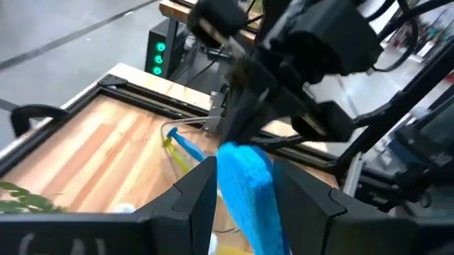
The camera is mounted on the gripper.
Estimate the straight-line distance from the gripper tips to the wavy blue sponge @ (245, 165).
The wavy blue sponge @ (245, 165) is located 0.007 m from the end effector's fingertips.
